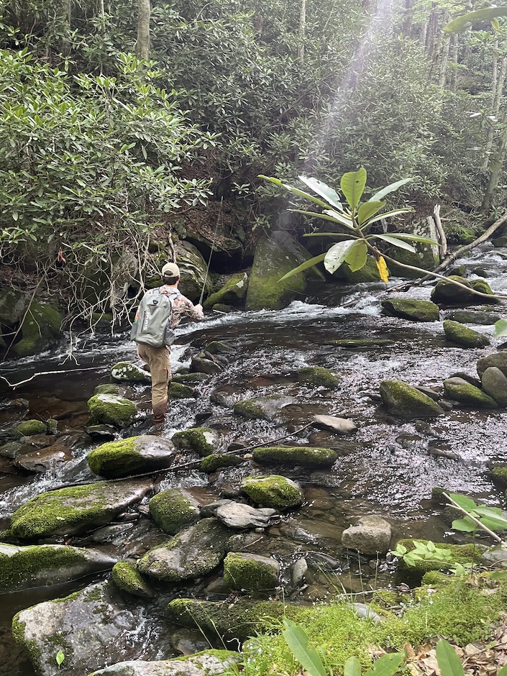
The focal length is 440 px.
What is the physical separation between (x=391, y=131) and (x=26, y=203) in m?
11.3

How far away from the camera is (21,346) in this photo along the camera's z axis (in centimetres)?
920

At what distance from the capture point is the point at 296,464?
517cm

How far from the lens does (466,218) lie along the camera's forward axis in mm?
19553

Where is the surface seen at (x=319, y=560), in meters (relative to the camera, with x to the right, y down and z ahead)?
(0.55, 1.85, 3.67)

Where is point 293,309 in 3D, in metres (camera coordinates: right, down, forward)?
(1.13, -0.81, 12.74)

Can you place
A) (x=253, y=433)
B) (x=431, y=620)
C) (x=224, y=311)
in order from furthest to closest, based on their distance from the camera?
(x=224, y=311) → (x=253, y=433) → (x=431, y=620)

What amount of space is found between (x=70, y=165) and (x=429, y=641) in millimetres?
7568

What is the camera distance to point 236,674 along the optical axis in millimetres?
2038

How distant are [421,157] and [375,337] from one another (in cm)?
748

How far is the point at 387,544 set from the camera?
3.71 m

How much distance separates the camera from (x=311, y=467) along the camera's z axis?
5.12 meters

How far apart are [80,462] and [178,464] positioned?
1.27 metres

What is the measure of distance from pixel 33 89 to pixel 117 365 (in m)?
4.82

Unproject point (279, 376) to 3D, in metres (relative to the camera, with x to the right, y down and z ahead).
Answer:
(0.46, 0.70, 8.02)

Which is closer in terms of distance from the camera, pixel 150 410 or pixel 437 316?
pixel 150 410

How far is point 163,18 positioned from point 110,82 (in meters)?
5.46

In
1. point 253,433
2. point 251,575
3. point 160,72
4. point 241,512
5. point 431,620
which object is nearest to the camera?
point 431,620

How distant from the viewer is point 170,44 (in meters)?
11.9

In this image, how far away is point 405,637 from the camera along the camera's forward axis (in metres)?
2.14

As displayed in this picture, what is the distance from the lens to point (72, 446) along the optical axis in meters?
5.93

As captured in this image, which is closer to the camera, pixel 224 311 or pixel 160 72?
pixel 160 72

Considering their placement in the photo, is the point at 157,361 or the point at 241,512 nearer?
the point at 241,512
